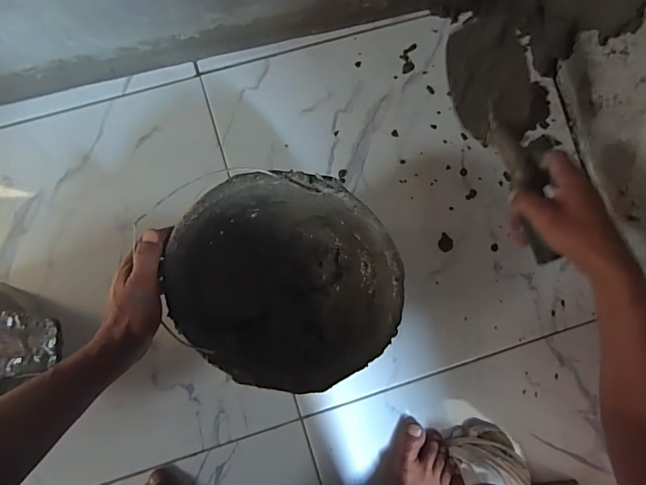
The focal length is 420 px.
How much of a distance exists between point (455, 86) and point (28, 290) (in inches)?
23.99

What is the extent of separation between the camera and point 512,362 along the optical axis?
60.3 cm

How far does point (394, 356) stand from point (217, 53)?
1.642 ft

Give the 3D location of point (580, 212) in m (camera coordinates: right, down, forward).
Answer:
(0.235, -0.027, 0.373)

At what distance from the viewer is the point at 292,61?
0.616m

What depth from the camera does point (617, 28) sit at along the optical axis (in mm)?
449

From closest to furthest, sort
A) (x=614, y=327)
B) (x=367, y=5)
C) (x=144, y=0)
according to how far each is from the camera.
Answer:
1. (x=614, y=327)
2. (x=144, y=0)
3. (x=367, y=5)

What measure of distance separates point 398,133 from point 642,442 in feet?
1.486

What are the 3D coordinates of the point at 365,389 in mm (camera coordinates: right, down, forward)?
(61, 207, 594)

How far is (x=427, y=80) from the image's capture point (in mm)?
616

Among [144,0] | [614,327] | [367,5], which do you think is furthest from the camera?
[367,5]

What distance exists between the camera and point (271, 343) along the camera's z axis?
47.2cm

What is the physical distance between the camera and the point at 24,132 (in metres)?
0.603

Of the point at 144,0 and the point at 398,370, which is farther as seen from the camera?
the point at 398,370

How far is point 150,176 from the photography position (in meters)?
0.603

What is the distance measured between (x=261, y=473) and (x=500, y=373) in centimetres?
36.6

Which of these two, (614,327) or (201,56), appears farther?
(201,56)

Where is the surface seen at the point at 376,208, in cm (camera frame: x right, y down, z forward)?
(7.8, -4.9, 60.1)

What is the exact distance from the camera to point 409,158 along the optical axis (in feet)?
1.999

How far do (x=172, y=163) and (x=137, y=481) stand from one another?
0.431 metres

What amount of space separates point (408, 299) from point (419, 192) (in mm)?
156

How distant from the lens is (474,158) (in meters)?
0.606

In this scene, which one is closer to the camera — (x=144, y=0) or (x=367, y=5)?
(x=144, y=0)
